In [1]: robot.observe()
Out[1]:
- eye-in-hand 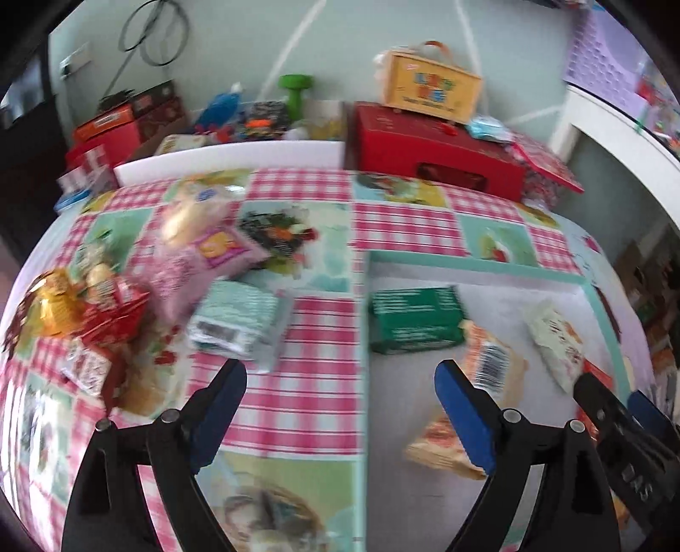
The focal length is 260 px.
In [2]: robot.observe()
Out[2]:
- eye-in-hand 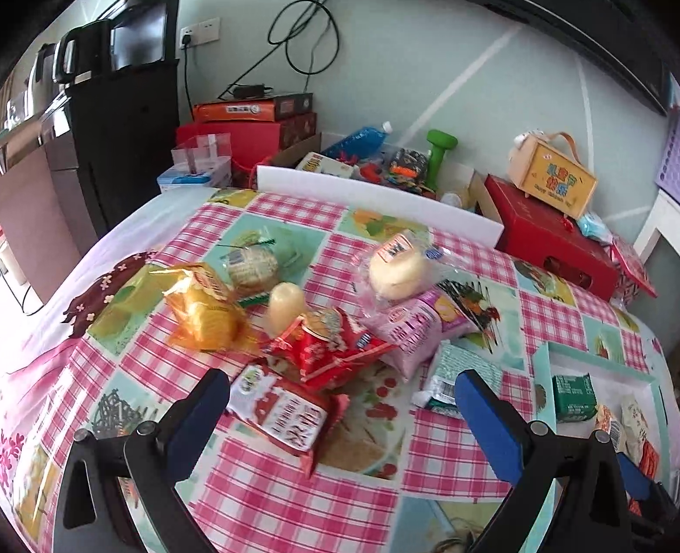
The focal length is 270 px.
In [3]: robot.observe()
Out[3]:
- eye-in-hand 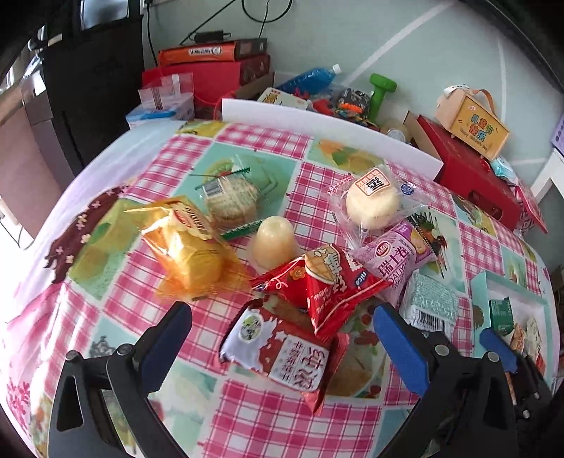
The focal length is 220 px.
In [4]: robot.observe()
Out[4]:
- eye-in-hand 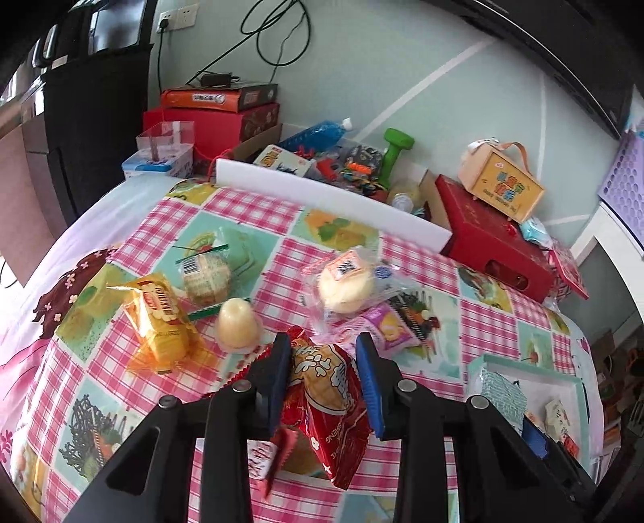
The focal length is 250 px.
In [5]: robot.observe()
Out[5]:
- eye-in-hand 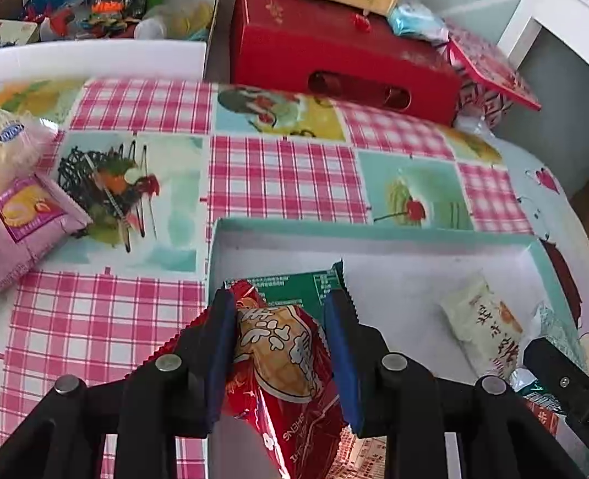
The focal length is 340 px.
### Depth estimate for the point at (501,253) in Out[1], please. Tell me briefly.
Around 26.6cm.

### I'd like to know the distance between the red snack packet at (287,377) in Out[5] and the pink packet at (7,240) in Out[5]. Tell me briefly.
17.4cm

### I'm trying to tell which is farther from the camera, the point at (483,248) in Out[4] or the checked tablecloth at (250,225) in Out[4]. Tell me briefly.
Farther: the point at (483,248) in Out[4]

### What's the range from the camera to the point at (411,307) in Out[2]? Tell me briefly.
Maybe 21.3cm.

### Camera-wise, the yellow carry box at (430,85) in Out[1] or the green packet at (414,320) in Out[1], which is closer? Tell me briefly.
The green packet is the nearer one.

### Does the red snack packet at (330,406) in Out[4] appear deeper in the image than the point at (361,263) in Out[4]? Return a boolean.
False

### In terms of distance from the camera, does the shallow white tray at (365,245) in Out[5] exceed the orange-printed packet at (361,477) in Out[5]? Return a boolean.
True

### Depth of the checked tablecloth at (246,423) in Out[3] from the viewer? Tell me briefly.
It's 11.2cm away.

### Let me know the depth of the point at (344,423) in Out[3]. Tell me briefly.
I'd estimate 11.5cm.

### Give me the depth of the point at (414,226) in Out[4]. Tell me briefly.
36.5cm, roughly.

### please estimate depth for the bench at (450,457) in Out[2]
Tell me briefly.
The camera is 15.2cm from the bench at (450,457) in Out[2].

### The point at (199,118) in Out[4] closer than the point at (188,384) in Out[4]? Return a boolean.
False

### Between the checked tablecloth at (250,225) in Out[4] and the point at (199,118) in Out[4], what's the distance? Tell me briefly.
Around 34.4cm, point to point.

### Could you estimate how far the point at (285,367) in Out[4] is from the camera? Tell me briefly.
Roughly 9.8cm from the viewpoint.

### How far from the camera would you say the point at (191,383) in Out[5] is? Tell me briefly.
Around 7.4cm.

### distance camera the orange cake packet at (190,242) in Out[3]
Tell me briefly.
Somewhere near 13.4cm.

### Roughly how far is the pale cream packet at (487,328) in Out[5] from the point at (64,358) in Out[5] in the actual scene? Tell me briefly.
Roughly 27.1cm.

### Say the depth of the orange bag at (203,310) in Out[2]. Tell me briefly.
Looks like 17.5cm.

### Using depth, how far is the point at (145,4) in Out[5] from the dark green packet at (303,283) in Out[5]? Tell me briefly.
Roughly 53.7cm.

